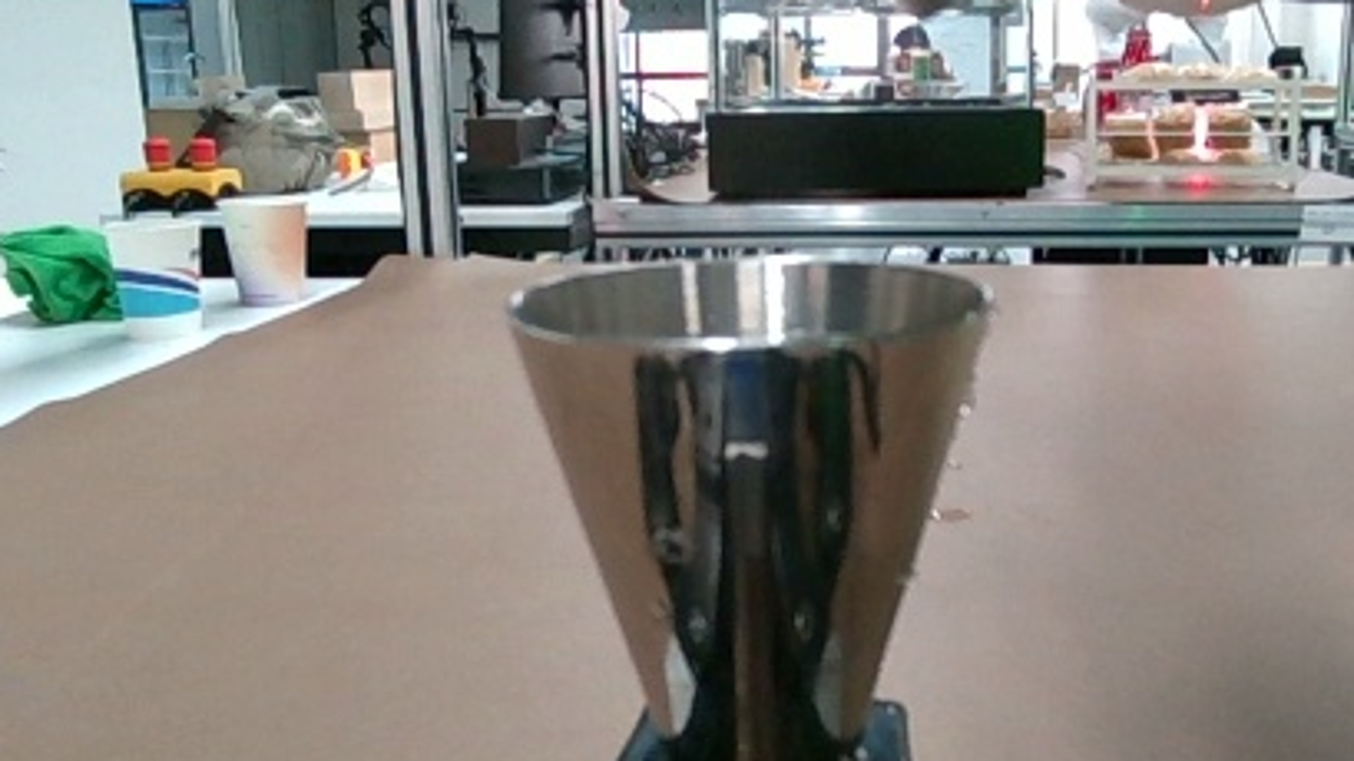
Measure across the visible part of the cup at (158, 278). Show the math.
Actual size ≈ 5.6 cm
Opposite edges: (116, 281), (196, 276)
Apparent size = √((196 - 116)² + (281 - 276)²) = 80 px
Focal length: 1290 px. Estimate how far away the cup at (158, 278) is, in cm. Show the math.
Distance from the camera = focal length · actual size / apparent size = 1290 · 5.6 / 80 = 90.3 cm
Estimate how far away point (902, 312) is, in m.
0.139
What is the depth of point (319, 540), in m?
0.508
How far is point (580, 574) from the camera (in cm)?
47.1
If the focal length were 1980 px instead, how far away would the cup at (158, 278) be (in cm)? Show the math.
Distance from the camera = focal length · actual size / apparent size = 1980 · 5.6 / 80 = 138.6 cm
